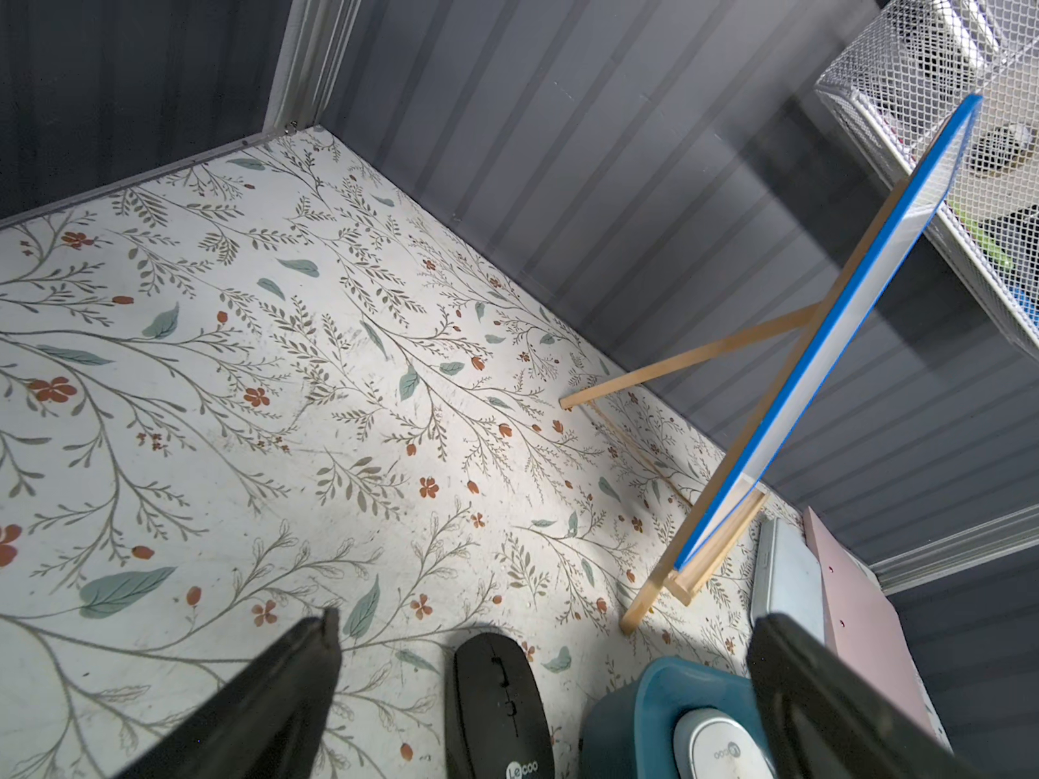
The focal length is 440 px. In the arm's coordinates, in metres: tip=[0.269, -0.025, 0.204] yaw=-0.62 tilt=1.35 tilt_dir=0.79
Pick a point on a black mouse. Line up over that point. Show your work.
Black mouse: pixel (497, 737)
Going straight down, the gripper lands at: (300, 776)
Gap right in the picture: about 0.088 m
Gap up in the picture: about 0.020 m
Picture right, in the arm's axes = (cos(yaw), sin(yaw)) = (cos(-0.62), sin(-0.62)) = (0.814, -0.581)
Picture up, in the arm's axes = (-sin(yaw), cos(yaw)) = (0.581, 0.814)
Move = gap right * picture right + gap up * picture up = 0.088 * (0.814, -0.581) + 0.020 * (0.581, 0.814) = (0.083, -0.035) m
Target = tip + move = (0.269, -0.025) + (0.083, -0.035) = (0.352, -0.060) m
Length of the move = sqrt(0.083^2 + (-0.035)^2) = 0.090 m
Lined up to begin with (within 0.02 m)? 0.090 >= 0.02, so no
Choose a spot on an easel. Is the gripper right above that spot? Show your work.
Easel: pixel (917, 196)
Going straight down, the gripper lands at: (300, 776)
Gap right in the picture: about 0.136 m
Gap up in the picture: about 0.177 m
Picture right, in the arm's axes = (cos(yaw), sin(yaw)) = (cos(-0.62), sin(-0.62)) = (0.814, -0.581)
Picture up, in the arm's axes = (-sin(yaw), cos(yaw)) = (0.581, 0.814)
Move = gap right * picture right + gap up * picture up = 0.136 * (0.814, -0.581) + 0.177 * (0.581, 0.814) = (0.214, 0.065) m
Target = tip + move = (0.269, -0.025) + (0.214, 0.065) = (0.483, 0.040) m
Length of the move = sqrt(0.214^2 + 0.065^2) = 0.224 m
Lined up (within 0.02 m)? 0.224 >= 0.02, so no
